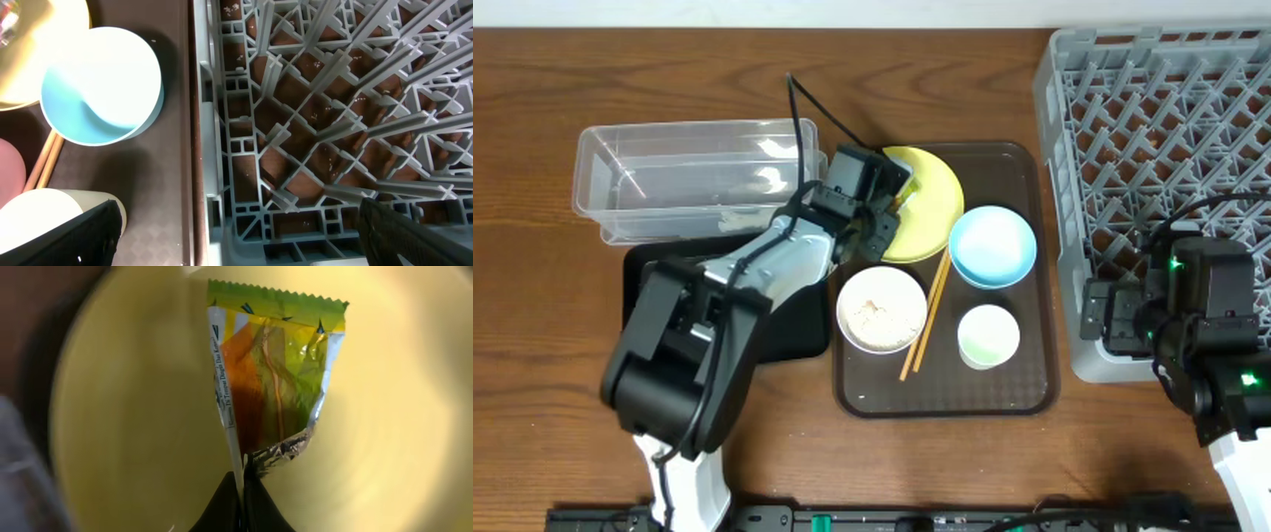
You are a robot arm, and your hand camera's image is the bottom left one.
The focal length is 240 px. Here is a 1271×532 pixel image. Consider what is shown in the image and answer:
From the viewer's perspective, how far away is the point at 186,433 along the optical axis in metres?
0.114

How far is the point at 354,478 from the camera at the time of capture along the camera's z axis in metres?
0.109

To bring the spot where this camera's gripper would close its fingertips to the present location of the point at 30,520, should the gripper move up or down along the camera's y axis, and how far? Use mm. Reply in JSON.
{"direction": "down", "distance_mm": 22}

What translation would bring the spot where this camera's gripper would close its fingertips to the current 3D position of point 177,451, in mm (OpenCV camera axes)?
(-28, -9, 17)

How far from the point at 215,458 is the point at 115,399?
5.3 cm

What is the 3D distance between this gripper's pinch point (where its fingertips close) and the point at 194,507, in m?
0.027

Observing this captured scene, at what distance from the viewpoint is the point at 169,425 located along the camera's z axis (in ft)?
0.376

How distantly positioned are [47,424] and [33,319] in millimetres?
58

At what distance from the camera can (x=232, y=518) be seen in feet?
0.199

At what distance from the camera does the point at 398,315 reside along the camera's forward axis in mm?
113

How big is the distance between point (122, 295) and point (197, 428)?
0.229 feet

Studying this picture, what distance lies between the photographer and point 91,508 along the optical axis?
0.338 ft

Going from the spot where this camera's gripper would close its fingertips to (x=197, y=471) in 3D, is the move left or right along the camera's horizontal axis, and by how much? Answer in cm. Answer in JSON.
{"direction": "left", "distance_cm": 1.8}

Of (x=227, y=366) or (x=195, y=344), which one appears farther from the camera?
(x=195, y=344)

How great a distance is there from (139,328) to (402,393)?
0.127m

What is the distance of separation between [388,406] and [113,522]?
135mm

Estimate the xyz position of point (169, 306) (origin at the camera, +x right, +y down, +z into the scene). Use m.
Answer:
(-0.033, -0.045, 0.115)

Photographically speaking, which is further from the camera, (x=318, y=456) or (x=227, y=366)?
(x=318, y=456)

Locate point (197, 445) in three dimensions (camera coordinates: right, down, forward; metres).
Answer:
(-0.019, 0.021, 0.113)

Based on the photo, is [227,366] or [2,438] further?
[2,438]

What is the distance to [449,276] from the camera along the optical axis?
0.328 ft

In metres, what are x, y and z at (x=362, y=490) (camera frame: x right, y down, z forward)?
(0.057, 0.041, 0.108)

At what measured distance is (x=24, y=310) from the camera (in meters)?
0.128

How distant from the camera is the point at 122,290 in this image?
0.108 meters

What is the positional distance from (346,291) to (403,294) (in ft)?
0.082
